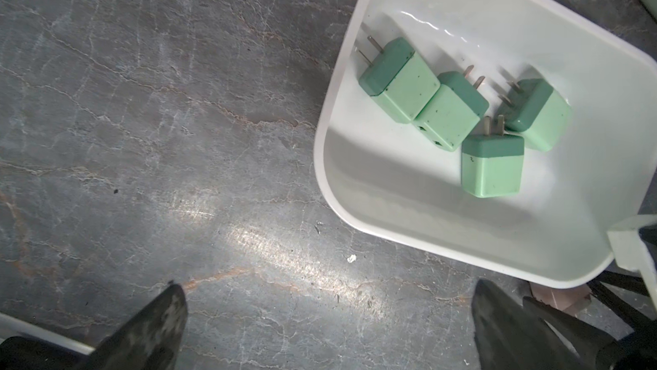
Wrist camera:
**If the end effector wanted to touch the teal box at <398, 79>, how should it shift along each of its own axes? Answer in a sentence.**
Measured from the fingertips in the gripper frame, the teal box at <398, 79> lies 54 millimeters to the right, 39 millimeters up and 140 millimeters forward.

